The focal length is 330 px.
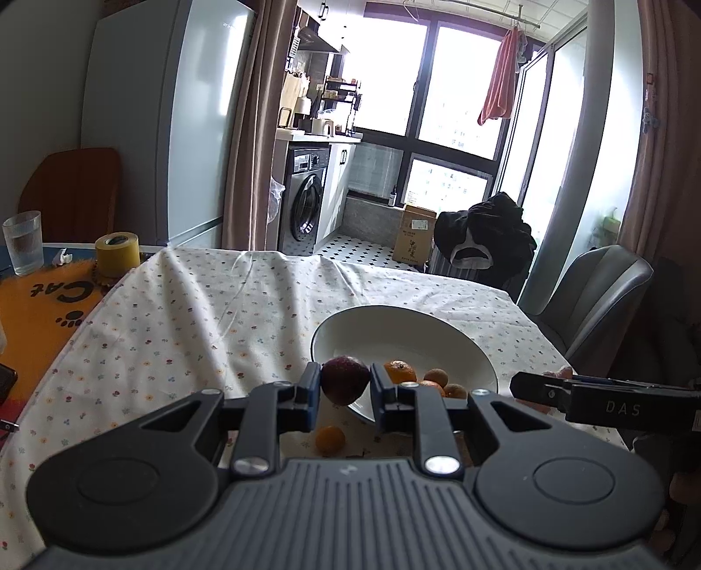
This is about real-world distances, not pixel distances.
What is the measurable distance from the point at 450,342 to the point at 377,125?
108.18 inches

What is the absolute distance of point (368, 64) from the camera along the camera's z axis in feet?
7.885

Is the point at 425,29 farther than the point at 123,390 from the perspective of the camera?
Yes

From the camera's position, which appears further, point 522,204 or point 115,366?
point 522,204

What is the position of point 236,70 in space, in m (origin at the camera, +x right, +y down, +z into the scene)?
(-0.397, -0.804, 0.934)

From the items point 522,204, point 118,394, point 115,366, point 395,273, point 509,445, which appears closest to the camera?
point 509,445

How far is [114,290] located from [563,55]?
7.560ft

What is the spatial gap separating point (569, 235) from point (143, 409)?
1.464 meters

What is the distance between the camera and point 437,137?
2.513 m

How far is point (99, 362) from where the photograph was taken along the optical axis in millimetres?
269

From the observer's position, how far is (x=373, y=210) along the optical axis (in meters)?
2.827

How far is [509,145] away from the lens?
2192 mm

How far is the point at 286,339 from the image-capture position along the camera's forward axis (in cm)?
37.8

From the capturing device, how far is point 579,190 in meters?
1.037

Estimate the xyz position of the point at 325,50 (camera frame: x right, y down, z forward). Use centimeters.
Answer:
(-15.6, -181.4, 195.6)

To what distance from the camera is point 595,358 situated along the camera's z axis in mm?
837

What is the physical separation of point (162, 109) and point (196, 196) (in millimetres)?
340

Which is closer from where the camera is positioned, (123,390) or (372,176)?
(123,390)

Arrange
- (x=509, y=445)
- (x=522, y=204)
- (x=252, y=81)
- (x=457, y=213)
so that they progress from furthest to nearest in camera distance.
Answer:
(x=522, y=204) → (x=457, y=213) → (x=252, y=81) → (x=509, y=445)

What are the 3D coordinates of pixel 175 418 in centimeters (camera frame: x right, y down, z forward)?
(-4.8, 3.5, 7.7)

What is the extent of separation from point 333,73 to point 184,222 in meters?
2.355

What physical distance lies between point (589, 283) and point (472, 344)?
1021 mm

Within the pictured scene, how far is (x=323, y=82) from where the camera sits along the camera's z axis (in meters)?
2.434
